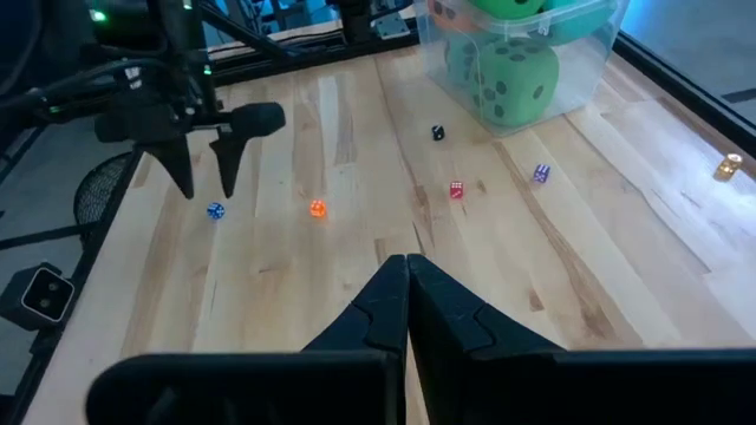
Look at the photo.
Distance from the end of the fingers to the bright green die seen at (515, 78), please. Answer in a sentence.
The distance from the fingertips to the bright green die seen at (515, 78) is 38.4 cm.
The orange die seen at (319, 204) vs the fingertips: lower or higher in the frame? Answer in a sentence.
In the frame, the orange die seen at (319, 204) appears higher than the fingertips.
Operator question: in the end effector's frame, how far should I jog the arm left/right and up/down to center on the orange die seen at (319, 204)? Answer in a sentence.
The alignment correction needed for the orange die seen at (319, 204) in the end effector's frame is 7.5 cm left and 9.2 cm down.
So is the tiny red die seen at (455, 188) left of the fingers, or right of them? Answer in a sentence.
Horizontally, the tiny red die seen at (455, 188) is offset from the gripper to the right.
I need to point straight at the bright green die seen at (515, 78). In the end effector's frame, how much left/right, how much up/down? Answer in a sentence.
To line the gripper up with the bright green die seen at (515, 78) in its own frame, it should move 14.4 cm right and 4.2 cm up.
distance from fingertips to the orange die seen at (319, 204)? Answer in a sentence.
Measured at the fingertips, my distance to the orange die seen at (319, 204) is 33.2 cm.
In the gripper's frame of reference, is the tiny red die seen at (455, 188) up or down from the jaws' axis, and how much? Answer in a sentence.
The up/down move of the end effector in its own frame that lines it up with the tiny red die seen at (455, 188) is 7.2 cm down.
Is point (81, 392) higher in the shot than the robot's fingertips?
No.
